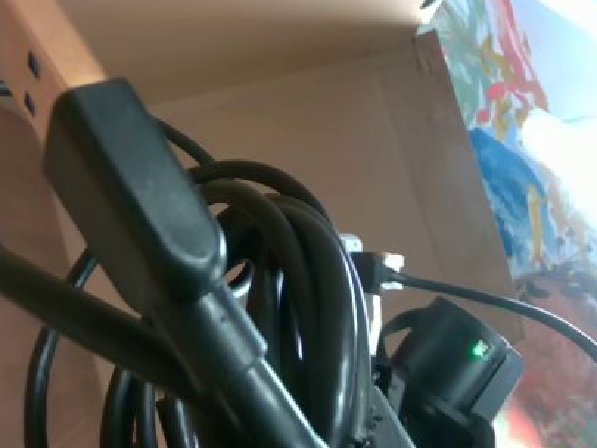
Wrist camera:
> Please compare pixel (149, 224) and pixel (590, 251) and say which is nearer to the camera.
pixel (149, 224)
> Range to pixel (24, 327) in cm? Number only.
64.7
> What is the depth value of pixel (310, 50) in cm? Number only.
86.4
> In this picture, how far from the camera is pixel (64, 420) in cm? Number only.
67.9
> Estimate the true distance between pixel (149, 224) and pixel (310, 50). Use cm. Number only.
85.9
> Estimate the true distance between pixel (64, 420) and pixel (590, 251). Use cm. Number only.
257.5
> Taking depth into account, what's the distance between pixel (554, 249) and pixel (24, 327) in cm? Number only.
248.3
> How far back from the lens is pixel (554, 249) in cm? Number only.
244.5
